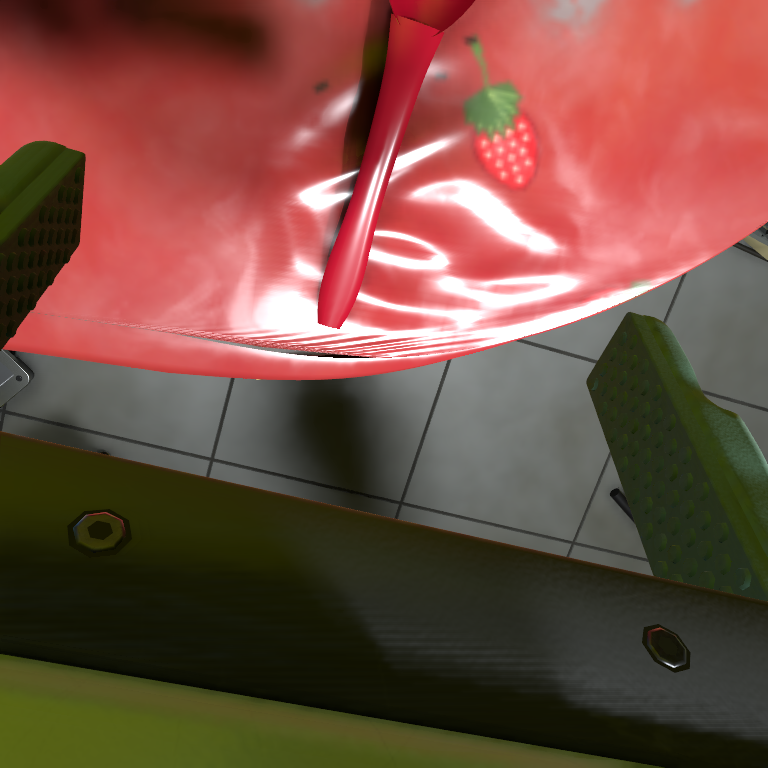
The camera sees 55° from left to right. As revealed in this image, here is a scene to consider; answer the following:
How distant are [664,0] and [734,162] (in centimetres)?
7.3

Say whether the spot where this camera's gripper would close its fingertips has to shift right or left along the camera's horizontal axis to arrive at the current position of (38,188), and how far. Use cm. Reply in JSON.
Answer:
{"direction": "left", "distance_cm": 5.2}

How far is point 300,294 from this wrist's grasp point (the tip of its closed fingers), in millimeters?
166

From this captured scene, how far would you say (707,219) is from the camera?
322 mm

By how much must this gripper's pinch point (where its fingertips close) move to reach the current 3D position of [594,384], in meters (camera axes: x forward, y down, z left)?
(0.009, 0.022, -0.050)

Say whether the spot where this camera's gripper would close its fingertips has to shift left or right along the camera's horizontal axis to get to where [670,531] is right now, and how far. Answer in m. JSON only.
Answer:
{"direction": "right", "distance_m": 0.052}

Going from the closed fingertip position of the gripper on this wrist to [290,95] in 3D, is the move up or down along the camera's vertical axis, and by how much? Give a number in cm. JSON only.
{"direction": "up", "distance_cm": 9.2}

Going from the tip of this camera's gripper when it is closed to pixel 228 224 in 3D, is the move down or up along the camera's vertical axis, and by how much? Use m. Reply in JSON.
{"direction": "up", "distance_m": 0.044}

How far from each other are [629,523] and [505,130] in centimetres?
102.4

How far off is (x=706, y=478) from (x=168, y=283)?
0.244m

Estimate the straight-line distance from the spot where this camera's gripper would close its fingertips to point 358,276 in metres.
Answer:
0.157

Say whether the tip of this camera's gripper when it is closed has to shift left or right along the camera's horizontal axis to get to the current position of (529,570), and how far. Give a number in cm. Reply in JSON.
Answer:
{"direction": "right", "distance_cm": 1.8}

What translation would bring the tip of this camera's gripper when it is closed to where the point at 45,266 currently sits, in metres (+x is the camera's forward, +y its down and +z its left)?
(-0.023, 0.001, 0.054)

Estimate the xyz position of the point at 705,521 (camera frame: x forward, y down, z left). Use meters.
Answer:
(0.113, 0.021, -0.049)

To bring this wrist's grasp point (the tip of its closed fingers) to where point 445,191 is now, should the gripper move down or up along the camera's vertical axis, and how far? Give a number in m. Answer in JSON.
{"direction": "up", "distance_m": 0.058}

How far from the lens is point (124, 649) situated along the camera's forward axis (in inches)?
2.02

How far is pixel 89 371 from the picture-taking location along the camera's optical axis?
1.038 meters

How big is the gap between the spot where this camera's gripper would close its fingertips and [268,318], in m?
0.170

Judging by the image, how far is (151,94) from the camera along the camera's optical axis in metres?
0.284

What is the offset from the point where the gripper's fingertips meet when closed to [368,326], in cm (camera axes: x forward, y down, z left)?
(16.9, -0.3, 0.2)
